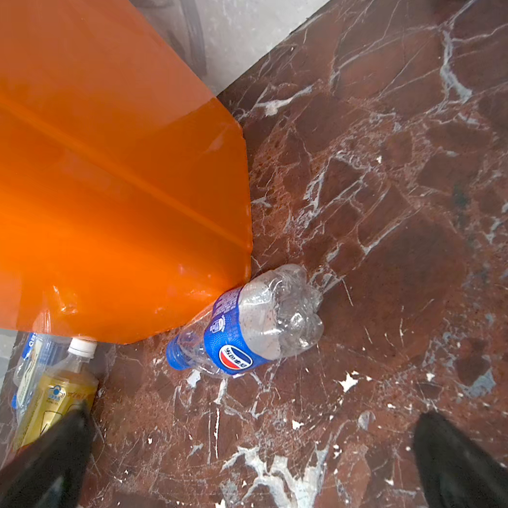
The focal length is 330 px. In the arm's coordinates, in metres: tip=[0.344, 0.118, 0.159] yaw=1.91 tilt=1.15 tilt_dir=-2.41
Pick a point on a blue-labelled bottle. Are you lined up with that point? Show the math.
Blue-labelled bottle: at (261, 324)
Going straight down, the gripper lands at: (409, 435)
Error right in the image ≈ -0.070 m
Error up in the image ≈ 0.065 m
Image right, in the arm's axes = (cos(yaw), sin(yaw)) = (cos(1.91), sin(1.91)) = (-0.333, 0.943)
Image up, in the arm's axes = (-sin(yaw), cos(yaw)) = (-0.943, -0.333)
Move = error right × image right + error up × image up = -0.070 × (-0.333, 0.943) + 0.065 × (-0.943, -0.333) = (-0.038, -0.088) m
Target = tip + move = (0.344, 0.118) + (-0.038, -0.088) = (0.306, 0.030) m
Length of the move = √((-0.038)² + (-0.088)²) = 0.096 m
Lined up (within 0.02 m)? 0.096 ≥ 0.02, so no
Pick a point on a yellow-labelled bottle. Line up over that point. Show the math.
Yellow-labelled bottle: at (67, 386)
Going straight down, the gripper lands at: (409, 435)
Error right in the image ≈ -0.353 m
Error up in the image ≈ 0.055 m
Image right, in the arm's axes = (cos(yaw), sin(yaw)) = (cos(1.91), sin(1.91)) = (-0.333, 0.943)
Image up, in the arm's axes = (-sin(yaw), cos(yaw)) = (-0.943, -0.333)
Move = error right × image right + error up × image up = -0.353 × (-0.333, 0.943) + 0.055 × (-0.943, -0.333) = (0.066, -0.351) m
Target = tip + move = (0.344, 0.118) + (0.066, -0.351) = (0.410, -0.233) m
Length of the move = √(0.066² + (-0.351)²) = 0.357 m
Lined up to begin with (within 0.02 m)? 0.357 ≥ 0.02, so no
